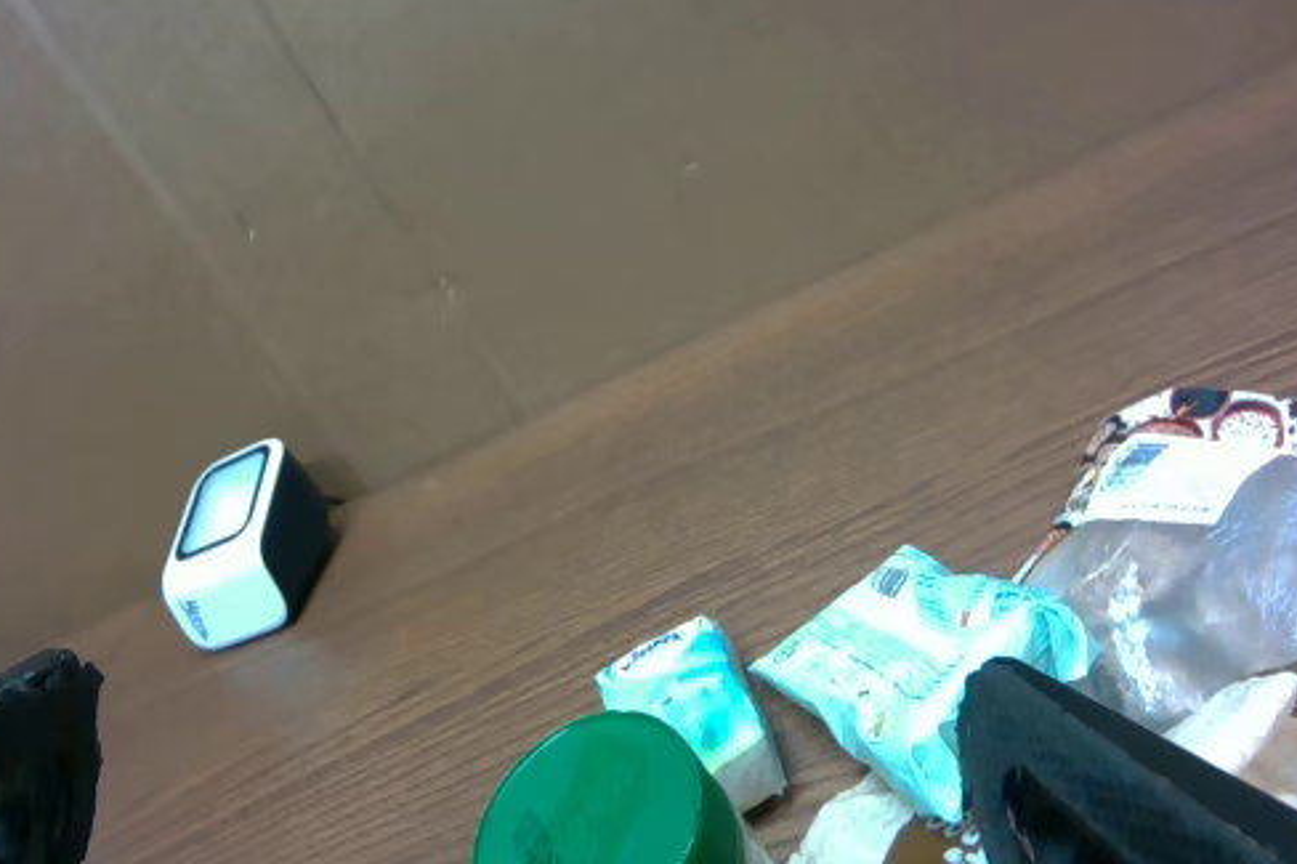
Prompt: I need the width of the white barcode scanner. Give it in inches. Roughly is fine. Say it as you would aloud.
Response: Five inches

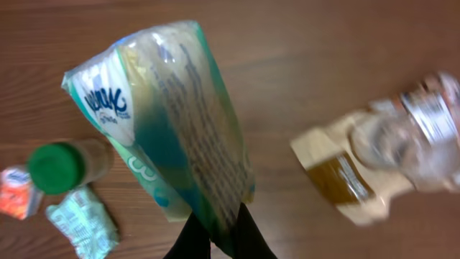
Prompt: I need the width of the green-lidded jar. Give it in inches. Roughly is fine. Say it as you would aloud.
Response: Two inches

